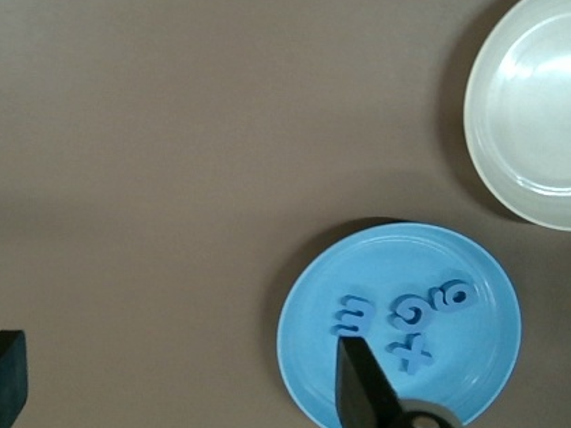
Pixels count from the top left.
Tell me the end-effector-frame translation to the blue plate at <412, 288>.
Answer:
Right 17.4 centimeters, down 6.7 centimeters, forward 26.9 centimeters
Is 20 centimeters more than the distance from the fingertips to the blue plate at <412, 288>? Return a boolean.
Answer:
False
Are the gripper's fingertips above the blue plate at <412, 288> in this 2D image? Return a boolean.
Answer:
False
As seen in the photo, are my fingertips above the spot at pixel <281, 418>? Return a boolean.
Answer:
True
